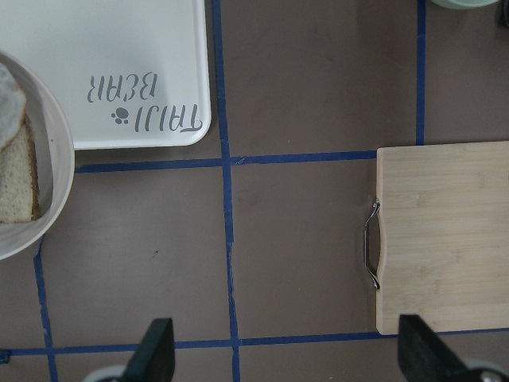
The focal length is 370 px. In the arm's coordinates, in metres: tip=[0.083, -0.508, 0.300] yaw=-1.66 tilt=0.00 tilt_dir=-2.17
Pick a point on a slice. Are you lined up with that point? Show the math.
Slice: pixel (18, 163)
Spot straight below the gripper: (265, 214)
Error right in the picture ≈ -0.238 m
Error up in the picture ≈ 0.070 m
Picture right, in the arm's axes = (cos(yaw), sin(yaw)) = (cos(-1.66), sin(-1.66)) = (-0.089, -0.996)
Picture up, in the arm's axes = (-sin(yaw), cos(yaw)) = (0.996, -0.089)
Move = error right × picture right + error up × picture up = -0.238 × (-0.089, -0.996) + 0.070 × (0.996, -0.089) = (0.091, 0.231) m
New position = tip + move = (0.083, -0.508) + (0.091, 0.231) = (0.174, -0.277) m
Length of the move = √(0.091² + 0.231²) = 0.248 m
Lined up (within 0.02 m)? 0.248 ≥ 0.02, so no
